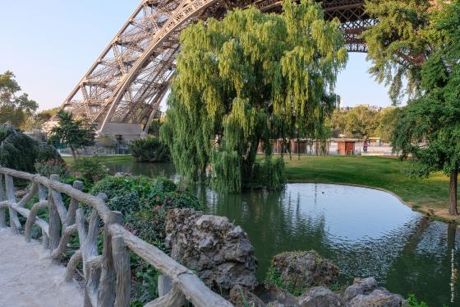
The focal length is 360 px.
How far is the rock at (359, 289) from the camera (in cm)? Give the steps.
Edges: (341, 295), (376, 281)
True size: about 41.2 cm
Size in pixels = sqrt((376 - 341)^2 + (295 - 281)^2) = 38 px
Depth = focal length * true size / size in pixels = 360 * 41.2 / 38 = 390.3 cm
